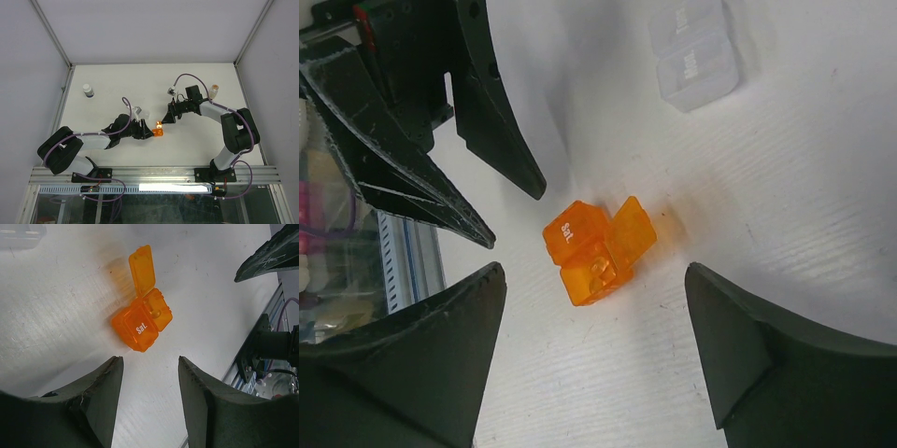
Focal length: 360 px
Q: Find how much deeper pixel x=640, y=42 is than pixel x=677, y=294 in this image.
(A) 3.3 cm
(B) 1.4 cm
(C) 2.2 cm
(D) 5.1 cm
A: A
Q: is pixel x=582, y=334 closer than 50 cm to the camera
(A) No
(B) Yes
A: B
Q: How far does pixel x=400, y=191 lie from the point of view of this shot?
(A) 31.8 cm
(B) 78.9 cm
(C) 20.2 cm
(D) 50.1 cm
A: C
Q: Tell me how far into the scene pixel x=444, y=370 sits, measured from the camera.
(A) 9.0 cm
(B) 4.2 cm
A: A
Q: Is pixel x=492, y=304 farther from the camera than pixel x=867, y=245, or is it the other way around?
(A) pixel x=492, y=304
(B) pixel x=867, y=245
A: B
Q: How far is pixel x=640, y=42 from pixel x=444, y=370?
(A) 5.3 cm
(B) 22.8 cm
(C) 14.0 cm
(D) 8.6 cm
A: B
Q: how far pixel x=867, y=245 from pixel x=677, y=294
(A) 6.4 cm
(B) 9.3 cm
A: B
